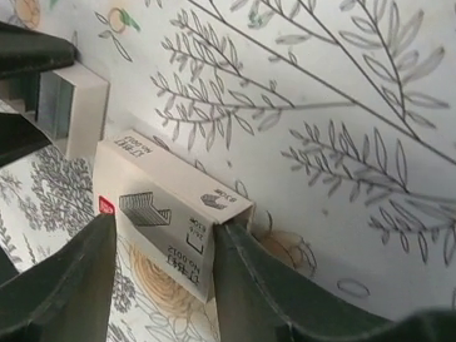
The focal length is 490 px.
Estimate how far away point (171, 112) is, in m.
0.156
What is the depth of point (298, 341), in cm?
5.8
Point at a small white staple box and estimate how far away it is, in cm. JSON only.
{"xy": [165, 204], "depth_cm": 14.4}
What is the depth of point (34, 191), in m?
0.242
